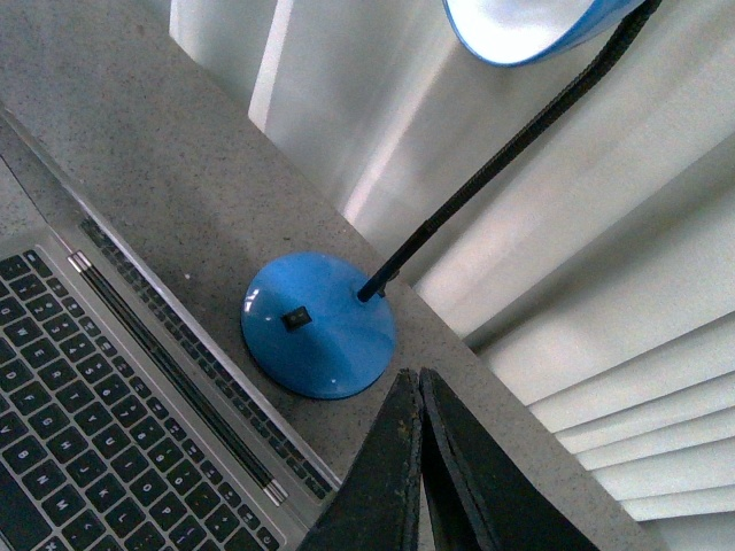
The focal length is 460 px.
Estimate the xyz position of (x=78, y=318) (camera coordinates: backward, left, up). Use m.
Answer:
(-0.324, 0.207, -0.027)

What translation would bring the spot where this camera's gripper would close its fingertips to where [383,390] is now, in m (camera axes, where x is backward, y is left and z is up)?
(-0.304, -0.005, -0.075)

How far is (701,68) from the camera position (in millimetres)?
246

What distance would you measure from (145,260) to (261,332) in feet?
0.379

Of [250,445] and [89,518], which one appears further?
[250,445]

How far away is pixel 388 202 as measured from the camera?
46.1 centimetres

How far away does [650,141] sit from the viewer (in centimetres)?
27.7

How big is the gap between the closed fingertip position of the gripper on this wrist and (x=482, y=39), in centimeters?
15.5

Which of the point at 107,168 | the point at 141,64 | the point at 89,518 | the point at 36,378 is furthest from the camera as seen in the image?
the point at 141,64

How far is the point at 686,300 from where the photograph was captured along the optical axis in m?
0.306

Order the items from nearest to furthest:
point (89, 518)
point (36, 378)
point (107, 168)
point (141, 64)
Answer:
point (89, 518) → point (36, 378) → point (107, 168) → point (141, 64)

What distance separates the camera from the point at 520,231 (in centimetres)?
36.9

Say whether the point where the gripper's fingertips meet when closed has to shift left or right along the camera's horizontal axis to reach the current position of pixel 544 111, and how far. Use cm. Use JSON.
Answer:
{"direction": "right", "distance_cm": 9.0}

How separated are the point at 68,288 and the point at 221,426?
0.498 ft

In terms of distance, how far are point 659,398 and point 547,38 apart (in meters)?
0.319

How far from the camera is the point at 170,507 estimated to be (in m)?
0.284

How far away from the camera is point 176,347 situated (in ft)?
1.130

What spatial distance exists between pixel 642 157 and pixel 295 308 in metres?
0.271

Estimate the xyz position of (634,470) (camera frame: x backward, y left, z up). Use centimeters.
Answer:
(-41.8, -24.6, -17.4)

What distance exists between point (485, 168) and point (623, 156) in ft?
0.298

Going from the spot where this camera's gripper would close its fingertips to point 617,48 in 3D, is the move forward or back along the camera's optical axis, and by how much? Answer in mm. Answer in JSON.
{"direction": "forward", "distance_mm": 118}

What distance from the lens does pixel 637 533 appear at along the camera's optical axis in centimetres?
43.5

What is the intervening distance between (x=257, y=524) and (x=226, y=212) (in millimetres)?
274

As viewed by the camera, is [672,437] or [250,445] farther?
[672,437]

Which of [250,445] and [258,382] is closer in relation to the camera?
[250,445]

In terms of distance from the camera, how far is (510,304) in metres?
0.435

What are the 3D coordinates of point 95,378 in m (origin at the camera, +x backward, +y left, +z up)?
(-0.306, 0.184, -0.066)
